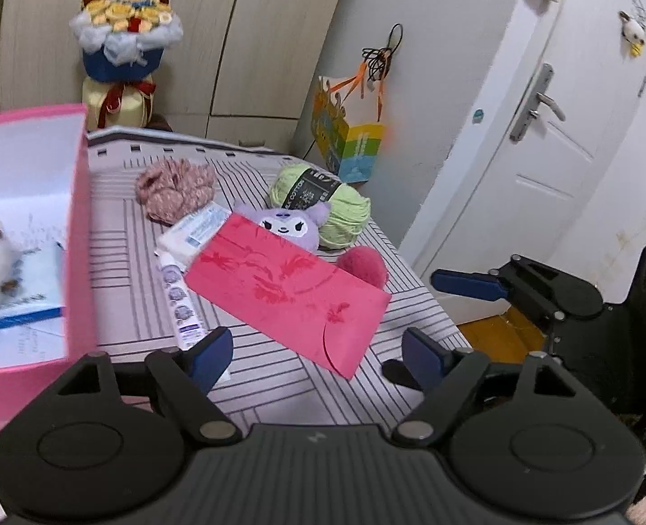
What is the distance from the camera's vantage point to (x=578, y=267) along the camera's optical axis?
1211 mm

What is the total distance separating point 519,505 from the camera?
1.43 inches

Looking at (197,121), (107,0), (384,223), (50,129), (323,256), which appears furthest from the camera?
(197,121)

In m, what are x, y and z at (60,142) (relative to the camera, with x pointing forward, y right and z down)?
(0.261, -0.278, -0.126)

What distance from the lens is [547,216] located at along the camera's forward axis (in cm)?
104.6

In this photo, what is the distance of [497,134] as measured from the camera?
2.244 ft

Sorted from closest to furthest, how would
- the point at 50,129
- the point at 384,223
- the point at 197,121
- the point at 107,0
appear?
1. the point at 50,129
2. the point at 107,0
3. the point at 384,223
4. the point at 197,121

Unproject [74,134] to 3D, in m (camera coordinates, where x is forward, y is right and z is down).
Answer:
(0.264, -0.261, -0.134)

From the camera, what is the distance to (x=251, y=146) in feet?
3.855

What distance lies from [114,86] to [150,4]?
212 millimetres

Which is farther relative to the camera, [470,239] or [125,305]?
[470,239]

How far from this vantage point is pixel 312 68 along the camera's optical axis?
1058 mm

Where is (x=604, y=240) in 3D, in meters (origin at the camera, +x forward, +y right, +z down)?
(1.102, 1.246, -0.086)

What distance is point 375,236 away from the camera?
475 millimetres

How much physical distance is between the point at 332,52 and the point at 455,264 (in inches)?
32.88

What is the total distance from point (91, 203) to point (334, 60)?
0.989 meters

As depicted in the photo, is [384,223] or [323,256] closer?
[323,256]

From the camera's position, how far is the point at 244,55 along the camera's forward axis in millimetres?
905

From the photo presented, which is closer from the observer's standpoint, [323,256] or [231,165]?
[323,256]

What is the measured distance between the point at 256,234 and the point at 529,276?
24.7 cm

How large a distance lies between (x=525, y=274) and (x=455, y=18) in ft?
2.297

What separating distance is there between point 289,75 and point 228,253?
96.2cm

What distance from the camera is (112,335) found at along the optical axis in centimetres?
23.1
